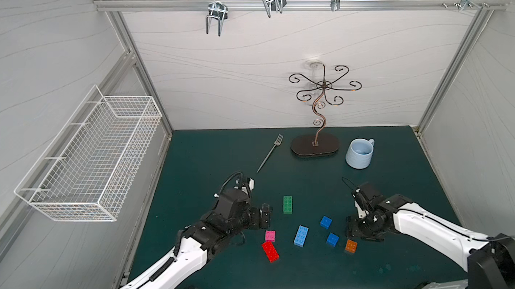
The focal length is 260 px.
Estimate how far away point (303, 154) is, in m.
1.135
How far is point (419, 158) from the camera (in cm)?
115.0
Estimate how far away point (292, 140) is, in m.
1.173
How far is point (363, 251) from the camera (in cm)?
87.9
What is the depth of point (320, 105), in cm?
101.4
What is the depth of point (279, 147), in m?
1.170
